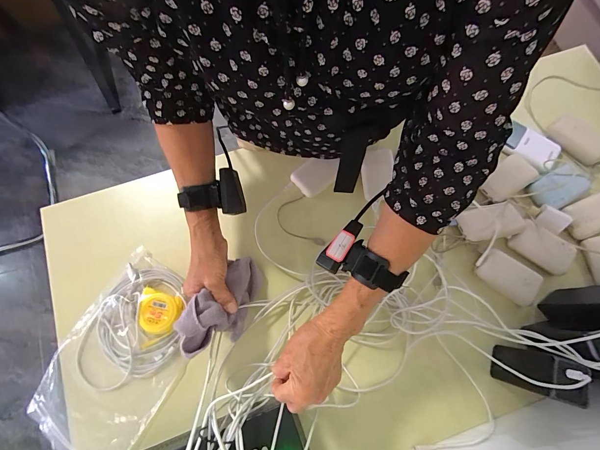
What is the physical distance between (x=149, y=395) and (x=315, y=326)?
34.2 centimetres

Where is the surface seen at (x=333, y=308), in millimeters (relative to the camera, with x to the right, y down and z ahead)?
(38, 94, 341)

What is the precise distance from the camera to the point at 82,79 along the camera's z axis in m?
1.554

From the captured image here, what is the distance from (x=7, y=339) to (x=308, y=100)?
159.2cm

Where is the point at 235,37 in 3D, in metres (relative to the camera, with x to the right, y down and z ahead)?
(-0.051, -0.147, 0.239)

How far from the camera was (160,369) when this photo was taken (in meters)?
0.498

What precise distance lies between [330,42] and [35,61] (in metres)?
1.988

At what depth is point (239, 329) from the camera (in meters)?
0.466

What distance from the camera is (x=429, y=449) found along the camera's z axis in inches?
18.28

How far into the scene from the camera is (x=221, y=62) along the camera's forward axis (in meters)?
0.268

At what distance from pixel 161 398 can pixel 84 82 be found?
1701mm

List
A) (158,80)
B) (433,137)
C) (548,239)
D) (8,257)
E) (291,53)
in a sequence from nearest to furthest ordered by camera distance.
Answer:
(291,53)
(433,137)
(158,80)
(548,239)
(8,257)

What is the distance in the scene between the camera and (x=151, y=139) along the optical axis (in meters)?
1.461

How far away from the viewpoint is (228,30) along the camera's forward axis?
237 millimetres

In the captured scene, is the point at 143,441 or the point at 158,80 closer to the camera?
the point at 158,80

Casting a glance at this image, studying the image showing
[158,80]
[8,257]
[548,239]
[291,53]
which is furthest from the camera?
[8,257]

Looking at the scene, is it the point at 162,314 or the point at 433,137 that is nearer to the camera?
the point at 433,137

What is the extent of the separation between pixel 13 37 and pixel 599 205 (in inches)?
92.53

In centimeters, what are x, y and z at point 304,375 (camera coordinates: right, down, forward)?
(0.5, 16.5, 33.3)

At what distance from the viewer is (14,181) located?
1.402m

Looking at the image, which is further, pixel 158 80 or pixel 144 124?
pixel 144 124

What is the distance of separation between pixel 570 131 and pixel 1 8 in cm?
232.4

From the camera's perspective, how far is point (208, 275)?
0.443 m
